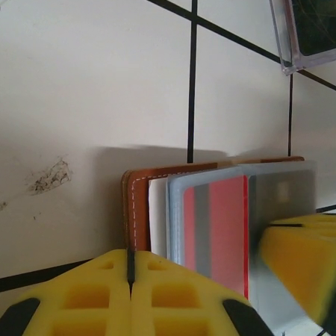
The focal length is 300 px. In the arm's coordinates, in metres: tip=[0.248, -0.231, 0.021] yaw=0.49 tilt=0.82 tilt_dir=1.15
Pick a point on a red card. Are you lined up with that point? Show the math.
Red card: pixel (222, 228)
Where the gripper would land if lowered vertically: (105, 254)
Error right in the image ≈ 0.045 m
Error up in the image ≈ 0.006 m
Image right, in the arm's axes = (cos(yaw), sin(yaw)) = (cos(0.49), sin(0.49)) = (0.882, 0.471)
Image up, in the arm's axes = (-sin(yaw), cos(yaw)) = (-0.471, 0.882)
Move = error right · image right + error up · image up = 0.045 · (0.882, 0.471) + 0.006 · (-0.471, 0.882) = (0.037, 0.026) m
New position = tip + move = (0.248, -0.231) + (0.037, 0.026) = (0.285, -0.205) m
Length of the move = √(0.037² + 0.026²) = 0.045 m
Lined up (within 0.02 m)? 0.045 ≥ 0.02, so no
